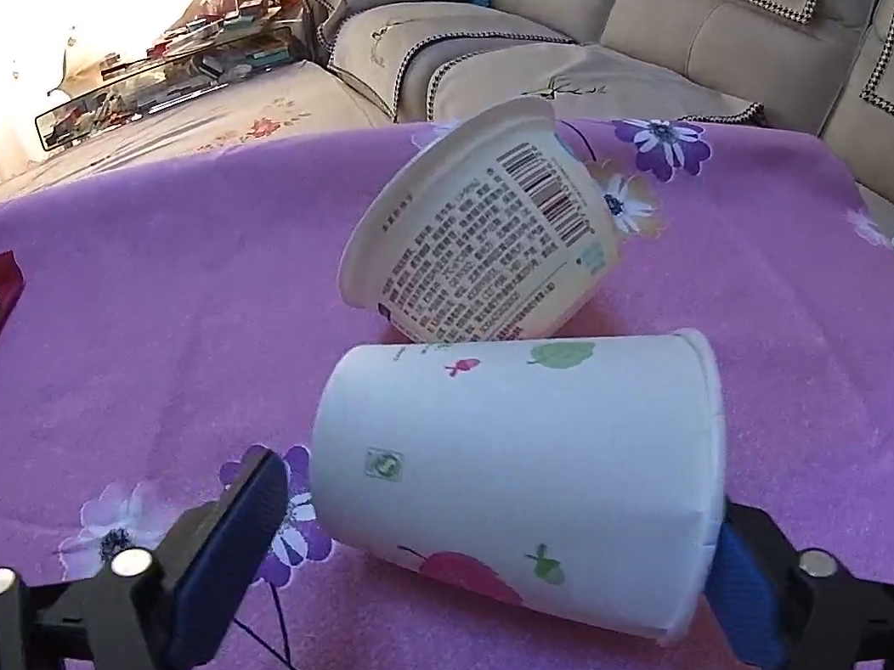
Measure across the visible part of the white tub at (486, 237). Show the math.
Actual span ~ 7.1 cm
Edge pixels: (376, 308), (591, 176)
Span in the image = sqrt((591 - 376)**2 + (308 - 176)**2) = 252 px
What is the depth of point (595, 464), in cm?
9.0
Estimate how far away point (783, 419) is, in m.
0.164
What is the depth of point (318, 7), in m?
1.754
